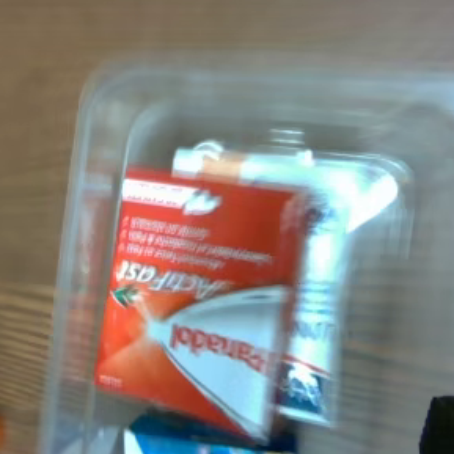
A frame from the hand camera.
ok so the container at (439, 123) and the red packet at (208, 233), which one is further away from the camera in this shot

the container

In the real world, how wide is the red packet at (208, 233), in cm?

around 6.6 centimeters

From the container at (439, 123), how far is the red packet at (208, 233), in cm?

around 12.6 centimeters

